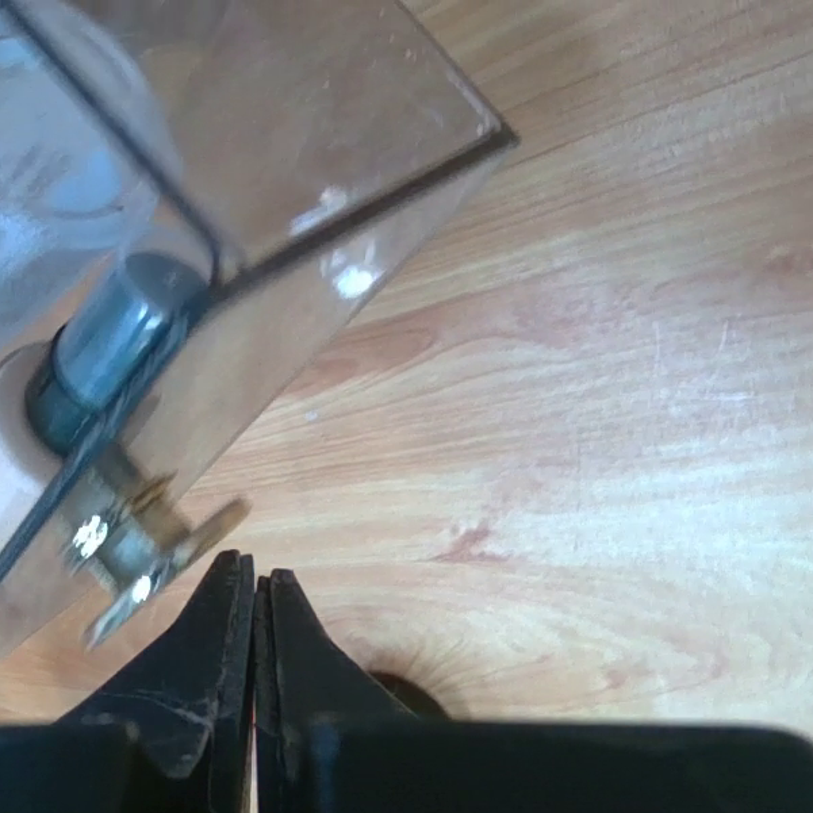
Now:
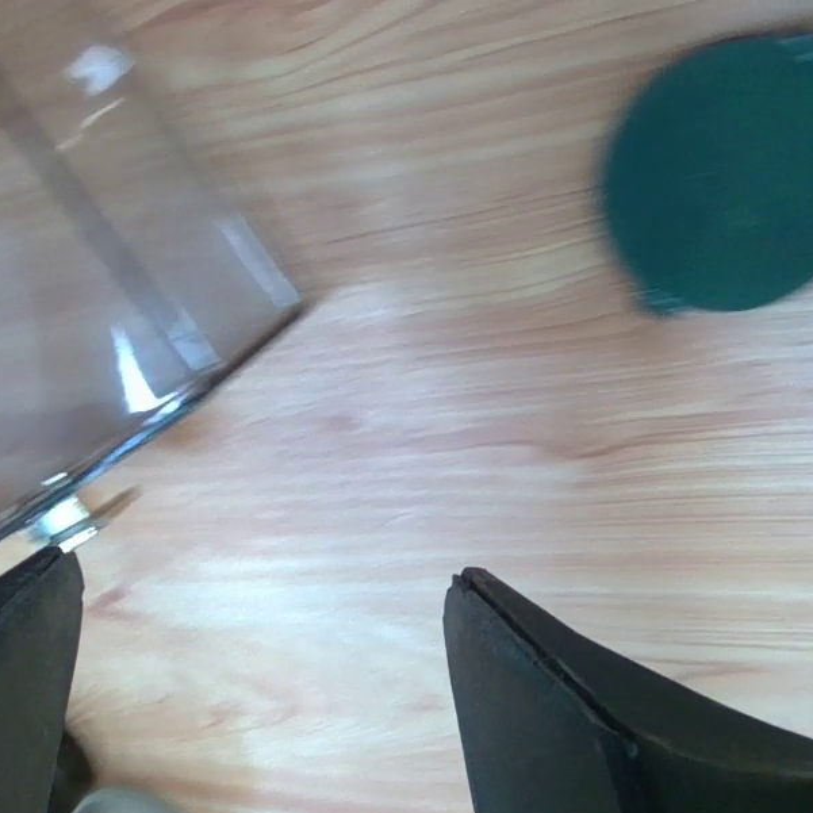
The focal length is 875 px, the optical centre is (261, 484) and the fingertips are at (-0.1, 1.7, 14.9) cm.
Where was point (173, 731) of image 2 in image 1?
[558, 696]
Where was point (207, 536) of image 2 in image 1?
[591, 449]
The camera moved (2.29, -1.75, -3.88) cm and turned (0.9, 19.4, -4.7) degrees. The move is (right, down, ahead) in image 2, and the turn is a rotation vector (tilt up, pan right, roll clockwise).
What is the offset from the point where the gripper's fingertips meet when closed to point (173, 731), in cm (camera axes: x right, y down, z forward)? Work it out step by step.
In image 1: (558, 696)
Lens distortion: small
With the camera's turn undone = (558, 696) rotated by (-0.9, -19.4, 4.7) degrees = (234, 710)
Parallax in x = 234 - 173 = 61 px
Pixels from centre = 234 - 261 = -27 px
Depth = (focal length * move right - pixels from centre * move ahead) / parallax = (875 * 2.29 - (-27) * (-3.88)) / 61 = (2003.75 - 104.76) / 61 = 1898.99 / 61 = 31.1 cm
Right of the camera = (x - centre x) * depth / focal length = (173 - 261) * 31.1 / 875 = -3.1 cm
Down from the camera = (y - centre y) * depth / focal length = (731 - 484) * 31.1 / 875 = 8.8 cm
Offset = (right, down, depth) - fingertips = (-3.1, 8.8, 31.1) - (-0.1, 1.7, 14.9) = (-3.0, 7.1, 16.2) cm
Between the fingers? no
